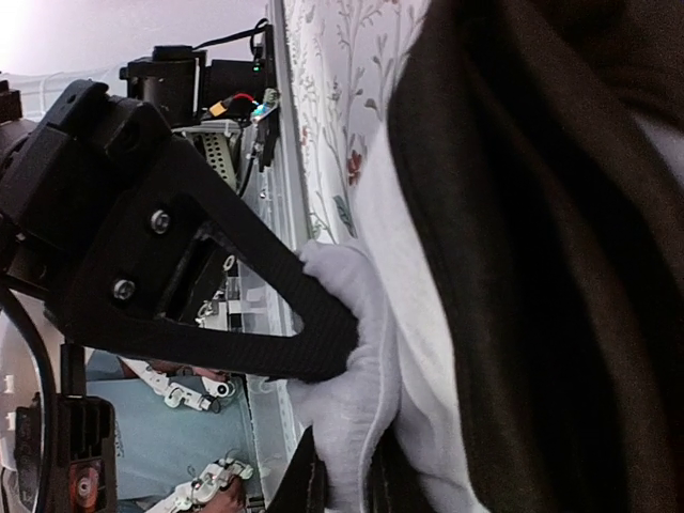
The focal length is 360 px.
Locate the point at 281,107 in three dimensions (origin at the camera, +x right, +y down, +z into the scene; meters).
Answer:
(-0.055, -0.129, 0.301)

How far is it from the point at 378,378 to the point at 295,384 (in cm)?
2.5

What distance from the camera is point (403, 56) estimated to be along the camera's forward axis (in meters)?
0.107

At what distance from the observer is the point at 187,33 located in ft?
1.562

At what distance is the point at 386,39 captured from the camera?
0.117 m

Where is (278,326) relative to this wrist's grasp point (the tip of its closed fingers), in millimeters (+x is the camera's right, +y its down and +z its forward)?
(-57, 9, 211)

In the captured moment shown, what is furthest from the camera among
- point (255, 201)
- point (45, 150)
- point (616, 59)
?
point (255, 201)

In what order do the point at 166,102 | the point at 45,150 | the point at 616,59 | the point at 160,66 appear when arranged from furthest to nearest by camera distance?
the point at 166,102 > the point at 160,66 > the point at 45,150 > the point at 616,59

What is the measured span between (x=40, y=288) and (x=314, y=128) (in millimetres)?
164

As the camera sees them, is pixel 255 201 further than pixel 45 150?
Yes

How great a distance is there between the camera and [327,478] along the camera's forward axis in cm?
6.7

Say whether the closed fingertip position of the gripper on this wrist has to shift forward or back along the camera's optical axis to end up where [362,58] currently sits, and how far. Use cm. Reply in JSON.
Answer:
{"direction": "forward", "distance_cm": 4.4}

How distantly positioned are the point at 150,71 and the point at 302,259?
31.3cm

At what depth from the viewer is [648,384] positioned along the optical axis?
3.9 cm

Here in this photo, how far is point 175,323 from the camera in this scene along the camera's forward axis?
0.083m

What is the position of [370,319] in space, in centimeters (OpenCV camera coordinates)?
(0.6, 1.5, 8.5)

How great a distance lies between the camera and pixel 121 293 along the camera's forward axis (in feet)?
0.277

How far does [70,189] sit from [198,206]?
36mm

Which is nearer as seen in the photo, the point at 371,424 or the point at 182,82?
the point at 371,424

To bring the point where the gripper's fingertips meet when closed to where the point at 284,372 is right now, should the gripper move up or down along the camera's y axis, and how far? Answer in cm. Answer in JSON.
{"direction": "up", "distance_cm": 2.4}

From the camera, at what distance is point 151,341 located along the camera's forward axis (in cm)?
8.0

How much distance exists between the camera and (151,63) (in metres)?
0.281

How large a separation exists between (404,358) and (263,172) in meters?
0.321

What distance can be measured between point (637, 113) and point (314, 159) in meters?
0.176

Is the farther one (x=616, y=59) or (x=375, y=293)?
(x=375, y=293)

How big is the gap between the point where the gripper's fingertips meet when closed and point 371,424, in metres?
0.027

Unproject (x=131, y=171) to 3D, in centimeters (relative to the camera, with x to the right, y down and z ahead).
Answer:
(-5.7, -2.2, 8.5)
